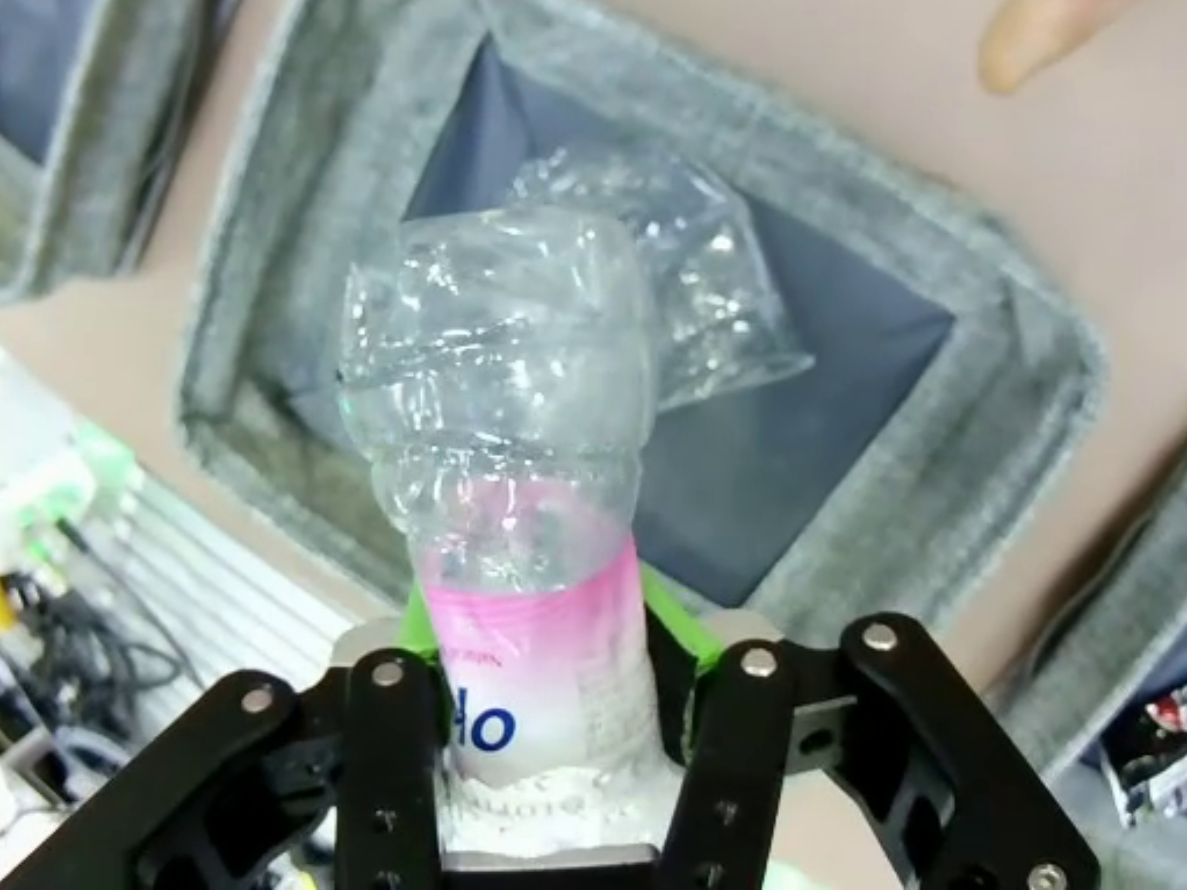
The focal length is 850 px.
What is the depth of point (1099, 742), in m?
0.291
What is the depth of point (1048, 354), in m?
0.241
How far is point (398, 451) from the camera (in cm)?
11.3
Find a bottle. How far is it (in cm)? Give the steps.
Location: (498, 354)
Edge pixels: (498, 212), (501, 784)
Apparent size = √((501 − 498)² + (784 − 212)²) = 572 px
True size ≈ 7.8 cm
Depth = focal length × true size ÷ apparent size = 850 × 7.8 ÷ 572 = 11.6 cm
